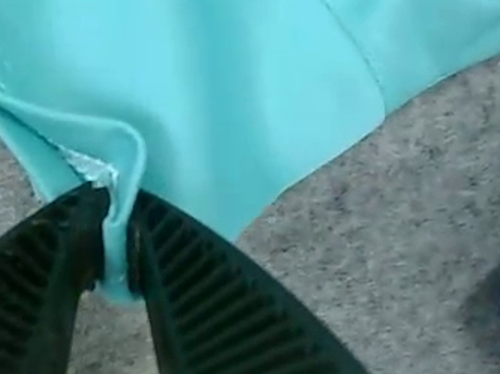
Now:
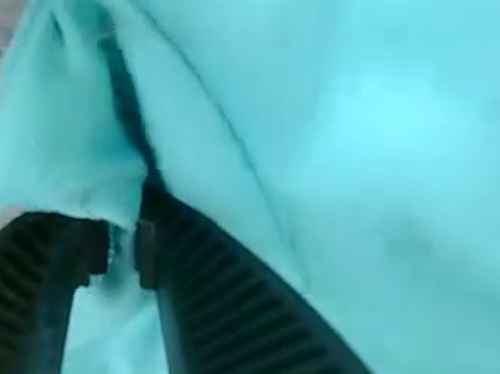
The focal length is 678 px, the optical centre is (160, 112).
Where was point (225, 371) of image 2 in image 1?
on the gripper
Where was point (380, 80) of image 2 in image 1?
out of view
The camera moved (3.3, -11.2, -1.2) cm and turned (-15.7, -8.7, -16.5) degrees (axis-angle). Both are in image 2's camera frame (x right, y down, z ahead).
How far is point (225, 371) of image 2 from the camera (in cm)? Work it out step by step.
Same point in image 1: it moves with the camera, so can't triangulate
Estimated depth ~ 8.8 cm
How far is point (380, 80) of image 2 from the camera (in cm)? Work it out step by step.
Same point in image 1: out of view, so can't triangulate
Estimated depth ~ 11.8 cm
